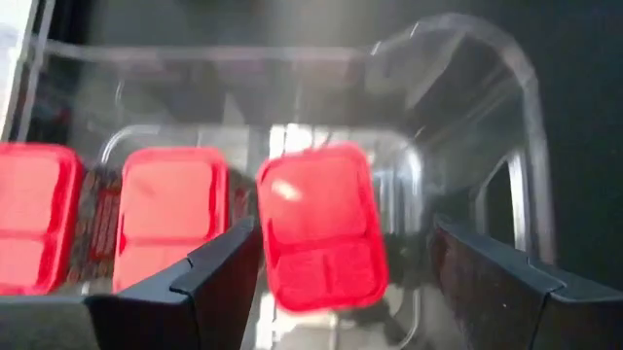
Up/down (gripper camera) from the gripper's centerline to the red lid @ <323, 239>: down
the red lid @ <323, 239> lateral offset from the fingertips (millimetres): left 6
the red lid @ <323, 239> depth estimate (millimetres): 127
